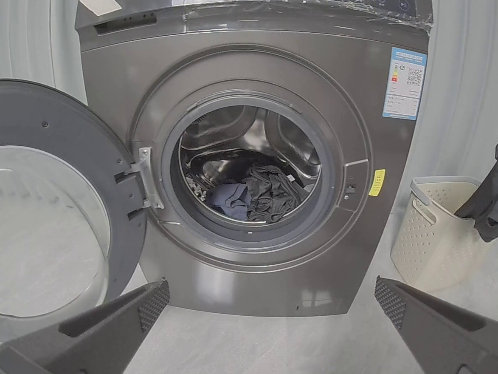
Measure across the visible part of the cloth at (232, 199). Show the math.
Actual span: about 12.2 cm
Opposite edges: (207, 195), (251, 203)
Span in pixels = sqrt((251 - 207)^2 + (203 - 195)^2) = 45 px
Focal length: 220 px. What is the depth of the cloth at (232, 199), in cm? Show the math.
Depth = focal length * actual span / span in pixels = 220 * 12.2 / 45 = 59.6 cm
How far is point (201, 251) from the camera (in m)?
0.475
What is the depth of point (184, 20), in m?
0.267
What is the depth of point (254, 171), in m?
0.629
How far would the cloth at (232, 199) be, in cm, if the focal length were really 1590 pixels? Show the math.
Depth = focal length * actual span / span in pixels = 1590 * 12.2 / 45 = 431.1 cm
